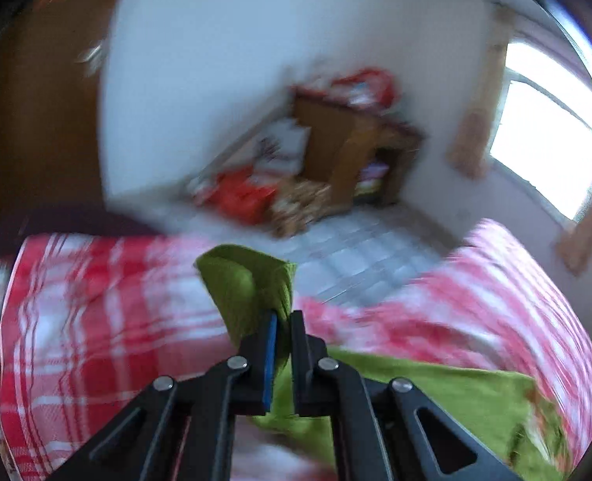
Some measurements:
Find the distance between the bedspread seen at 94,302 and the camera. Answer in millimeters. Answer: ~151 mm
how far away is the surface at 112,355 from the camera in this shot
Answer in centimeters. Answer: ~12.8 cm
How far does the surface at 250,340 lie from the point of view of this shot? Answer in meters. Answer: ~0.085 m
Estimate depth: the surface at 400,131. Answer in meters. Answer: ~1.547 m
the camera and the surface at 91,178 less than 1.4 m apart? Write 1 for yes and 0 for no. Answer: 1
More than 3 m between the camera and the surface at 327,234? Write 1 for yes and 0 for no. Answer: 0
